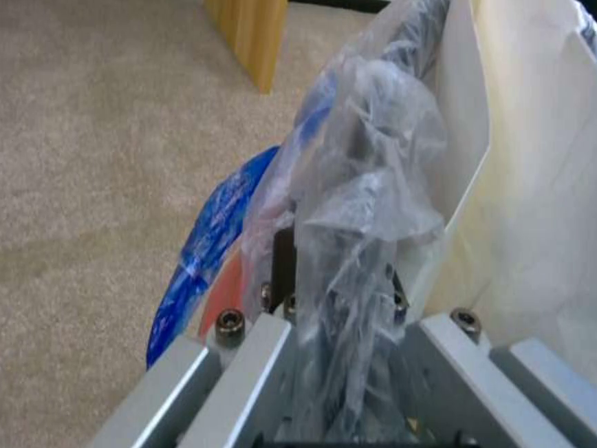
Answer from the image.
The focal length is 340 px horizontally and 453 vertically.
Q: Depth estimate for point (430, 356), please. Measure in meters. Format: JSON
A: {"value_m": 0.082}
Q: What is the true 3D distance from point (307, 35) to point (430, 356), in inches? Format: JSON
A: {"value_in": 45.9}
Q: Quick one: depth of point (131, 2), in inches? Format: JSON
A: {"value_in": 35.2}
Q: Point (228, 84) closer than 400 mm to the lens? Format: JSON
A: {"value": false}
